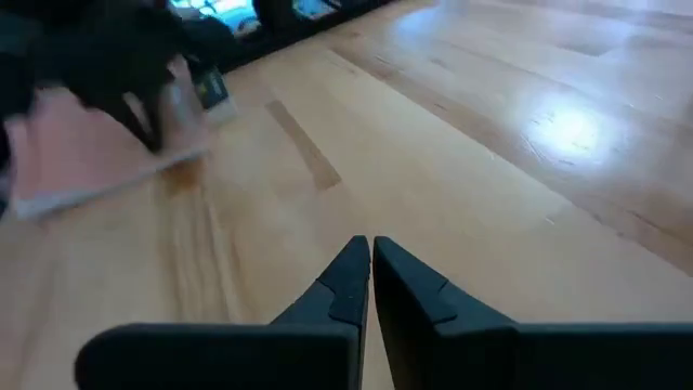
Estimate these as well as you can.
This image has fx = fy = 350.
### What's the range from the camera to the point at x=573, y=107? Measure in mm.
242 millimetres

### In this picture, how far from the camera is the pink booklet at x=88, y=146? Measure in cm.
33.8 centimetres

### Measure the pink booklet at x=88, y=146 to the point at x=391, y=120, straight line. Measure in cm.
29.2 centimetres

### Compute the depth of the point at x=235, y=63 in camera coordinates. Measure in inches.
18.8 inches

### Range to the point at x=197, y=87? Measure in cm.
41.4 centimetres

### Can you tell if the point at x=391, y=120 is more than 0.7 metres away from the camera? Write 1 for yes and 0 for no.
0

